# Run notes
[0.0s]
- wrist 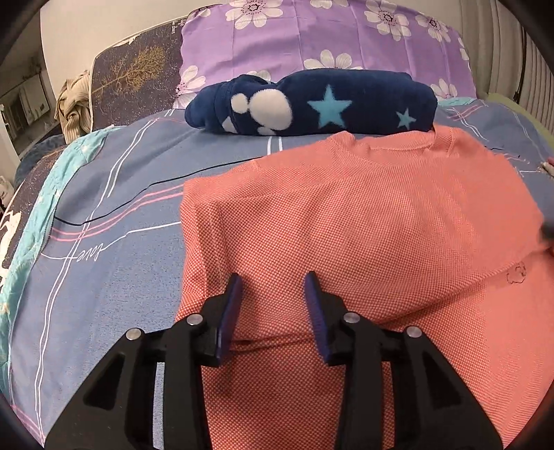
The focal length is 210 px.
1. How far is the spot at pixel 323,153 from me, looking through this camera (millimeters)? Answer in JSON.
{"answer_mm": 196}
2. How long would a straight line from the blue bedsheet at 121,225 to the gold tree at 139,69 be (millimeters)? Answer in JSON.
{"answer_mm": 876}
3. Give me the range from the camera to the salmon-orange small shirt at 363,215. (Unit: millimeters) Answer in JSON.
{"answer_mm": 136}
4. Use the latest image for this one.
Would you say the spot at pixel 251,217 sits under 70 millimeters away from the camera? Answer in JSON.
{"answer": false}
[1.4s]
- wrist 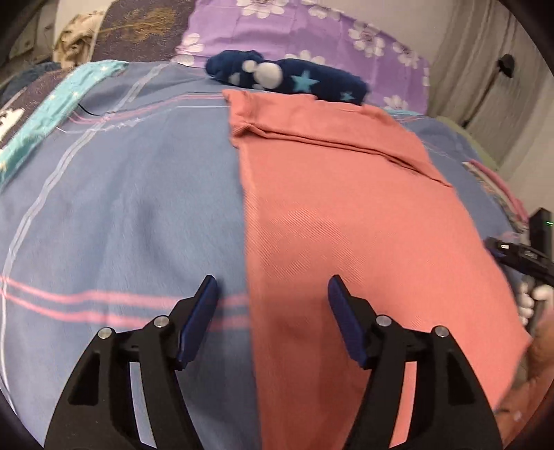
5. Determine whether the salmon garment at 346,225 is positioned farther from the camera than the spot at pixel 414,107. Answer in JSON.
{"answer": false}
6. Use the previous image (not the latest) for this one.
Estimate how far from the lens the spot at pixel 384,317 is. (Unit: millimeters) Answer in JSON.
{"answer_mm": 91}
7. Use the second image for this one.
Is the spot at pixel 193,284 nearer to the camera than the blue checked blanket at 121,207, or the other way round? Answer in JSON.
{"answer": "spot at pixel 193,284"}
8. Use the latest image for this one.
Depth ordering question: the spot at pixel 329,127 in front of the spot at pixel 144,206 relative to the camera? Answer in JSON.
{"answer": false}
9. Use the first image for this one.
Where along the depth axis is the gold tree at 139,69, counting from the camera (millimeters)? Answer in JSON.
{"answer_mm": 588}
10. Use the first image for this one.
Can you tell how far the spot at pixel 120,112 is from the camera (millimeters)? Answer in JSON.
{"answer_mm": 640}
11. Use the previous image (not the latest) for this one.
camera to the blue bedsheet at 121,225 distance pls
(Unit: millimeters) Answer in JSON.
{"answer_mm": 201}
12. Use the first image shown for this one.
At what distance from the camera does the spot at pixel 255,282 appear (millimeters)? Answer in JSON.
{"answer_mm": 118}
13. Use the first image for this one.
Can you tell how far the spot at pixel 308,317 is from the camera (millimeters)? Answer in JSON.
{"answer_mm": 99}
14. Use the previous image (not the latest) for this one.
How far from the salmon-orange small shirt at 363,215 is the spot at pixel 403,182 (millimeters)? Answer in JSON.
{"answer_mm": 59}
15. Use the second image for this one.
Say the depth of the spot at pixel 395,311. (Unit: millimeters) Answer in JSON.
{"answer_mm": 122}
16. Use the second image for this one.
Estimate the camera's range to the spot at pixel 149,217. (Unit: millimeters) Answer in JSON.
{"answer_mm": 141}
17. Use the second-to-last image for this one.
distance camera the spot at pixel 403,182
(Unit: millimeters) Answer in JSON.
{"answer_mm": 153}
